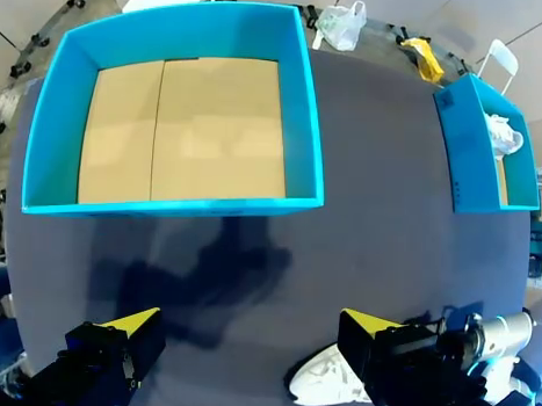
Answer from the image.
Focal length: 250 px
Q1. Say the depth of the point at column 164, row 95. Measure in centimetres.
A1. approx. 36.7 cm

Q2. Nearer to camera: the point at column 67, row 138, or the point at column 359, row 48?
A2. the point at column 67, row 138

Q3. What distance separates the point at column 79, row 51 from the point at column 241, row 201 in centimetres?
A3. approx. 40.1 cm

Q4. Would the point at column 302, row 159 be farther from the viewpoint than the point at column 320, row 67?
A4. no

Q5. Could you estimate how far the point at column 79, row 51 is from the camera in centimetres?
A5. approx. 26.5 cm

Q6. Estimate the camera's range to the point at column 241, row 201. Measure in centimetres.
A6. approx. 23.7 cm

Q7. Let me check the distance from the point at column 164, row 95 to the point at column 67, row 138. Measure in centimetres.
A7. approx. 18.2 cm

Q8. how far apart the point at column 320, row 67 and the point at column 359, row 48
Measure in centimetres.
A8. approx. 141.5 cm

